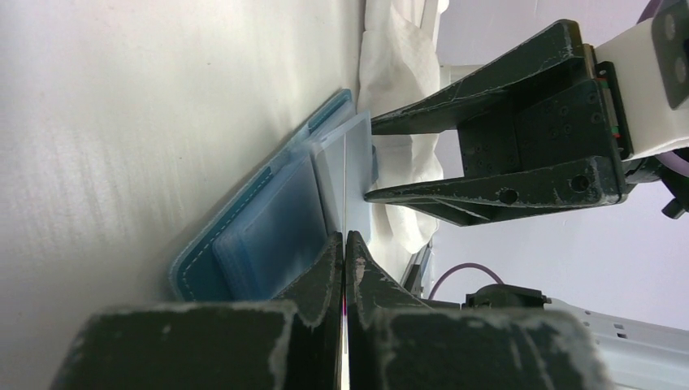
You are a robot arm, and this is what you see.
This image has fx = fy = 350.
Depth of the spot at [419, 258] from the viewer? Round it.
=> 0.55 m
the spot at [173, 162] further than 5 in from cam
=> no
